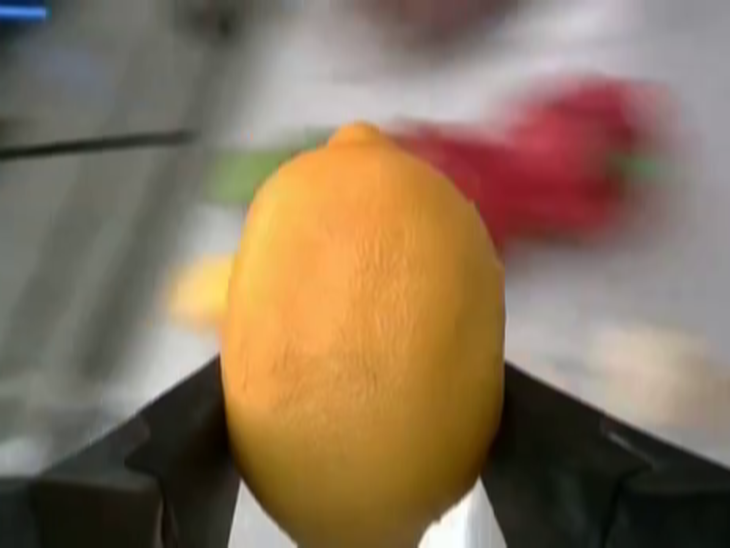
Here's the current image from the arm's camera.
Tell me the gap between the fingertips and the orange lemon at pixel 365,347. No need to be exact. 4 centimeters
